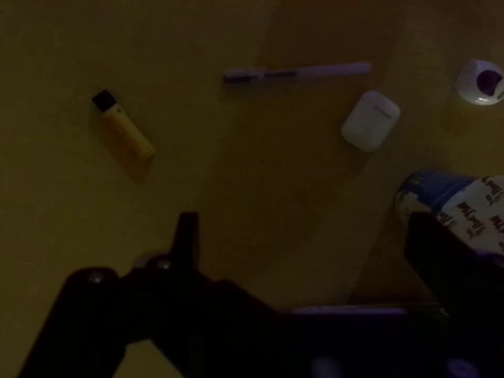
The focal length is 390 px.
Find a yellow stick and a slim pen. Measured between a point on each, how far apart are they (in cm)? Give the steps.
Yellow stick: pixel (124, 124), depth ~ 33.1 cm
Slim pen: pixel (297, 72), depth ~ 35.4 cm
Difference across the image ~ 16.2 cm
Depth difference = 35.4 - 33.1 = 2.3 cm
Total distance = sqrt(difference across the image**2 + depth difference**2) = sqrt(16.2**2 + 2.3**2) = 16.4 cm
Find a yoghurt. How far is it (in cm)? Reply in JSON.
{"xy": [491, 212], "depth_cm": 33.9}
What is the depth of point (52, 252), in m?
0.372
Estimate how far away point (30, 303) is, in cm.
38.4
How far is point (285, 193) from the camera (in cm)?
39.1
